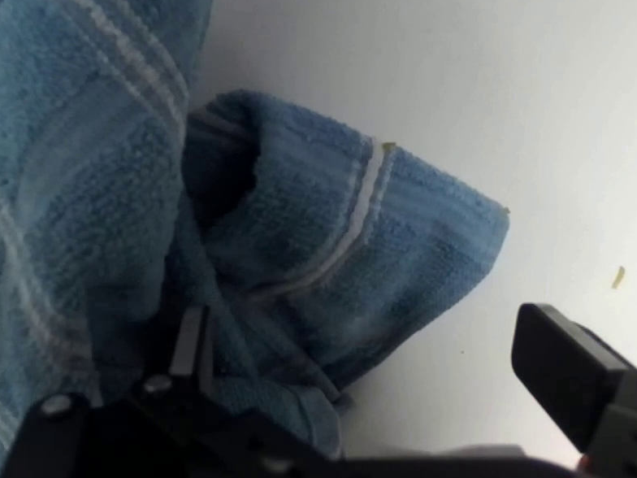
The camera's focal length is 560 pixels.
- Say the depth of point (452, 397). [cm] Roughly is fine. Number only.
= 27
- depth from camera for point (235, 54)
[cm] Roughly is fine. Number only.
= 20
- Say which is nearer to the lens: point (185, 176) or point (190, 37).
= point (190, 37)
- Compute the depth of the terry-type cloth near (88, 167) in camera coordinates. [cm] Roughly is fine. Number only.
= 12
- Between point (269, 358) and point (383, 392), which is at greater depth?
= point (383, 392)
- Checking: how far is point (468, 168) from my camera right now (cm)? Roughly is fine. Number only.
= 24
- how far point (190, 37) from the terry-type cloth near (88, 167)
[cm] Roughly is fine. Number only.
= 4
